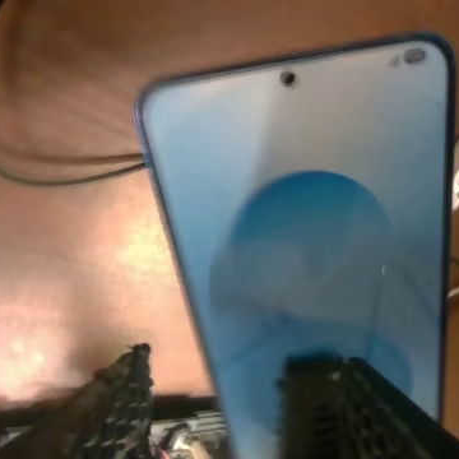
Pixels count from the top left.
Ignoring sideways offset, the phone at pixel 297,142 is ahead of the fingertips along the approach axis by 0.028 meters.
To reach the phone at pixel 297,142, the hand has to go right.
